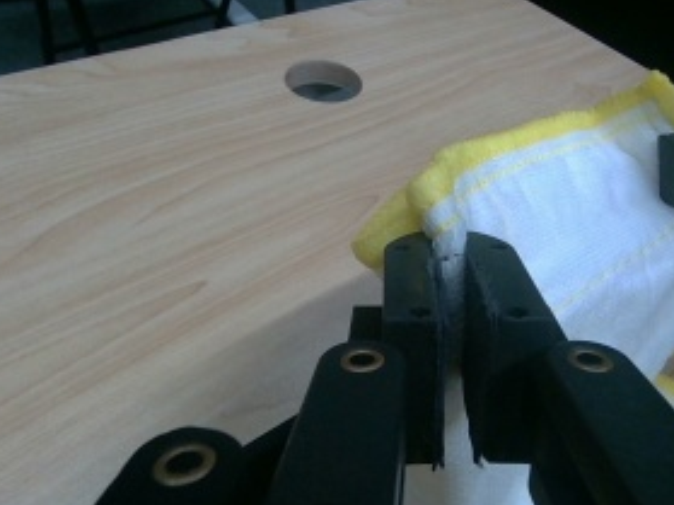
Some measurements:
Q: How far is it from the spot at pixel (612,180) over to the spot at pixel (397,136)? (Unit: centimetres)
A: 19.0 centimetres.
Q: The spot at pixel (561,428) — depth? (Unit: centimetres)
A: 6.1 centimetres.
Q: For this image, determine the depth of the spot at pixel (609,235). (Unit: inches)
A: 4.9 inches.
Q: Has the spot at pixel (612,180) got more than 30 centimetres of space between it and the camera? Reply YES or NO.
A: NO.
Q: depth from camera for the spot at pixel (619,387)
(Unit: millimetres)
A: 61 millimetres.
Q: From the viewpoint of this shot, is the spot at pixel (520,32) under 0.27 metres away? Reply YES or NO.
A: NO.
